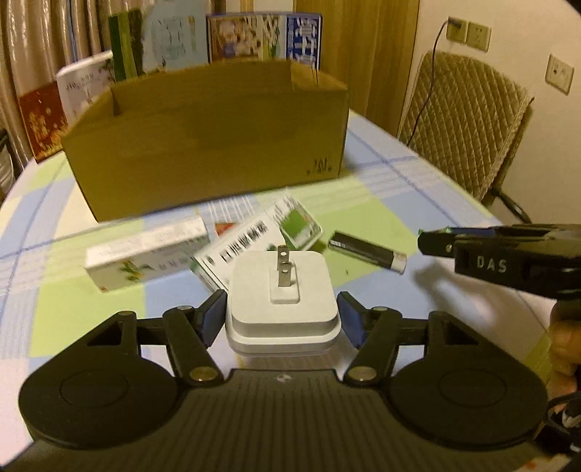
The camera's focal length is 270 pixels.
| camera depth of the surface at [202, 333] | 9.7cm. |
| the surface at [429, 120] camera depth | 77.6cm. |
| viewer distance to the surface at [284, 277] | 12.7cm. |
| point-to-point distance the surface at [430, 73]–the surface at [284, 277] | 92.4cm. |
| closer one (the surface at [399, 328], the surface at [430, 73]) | The surface at [399, 328]. |
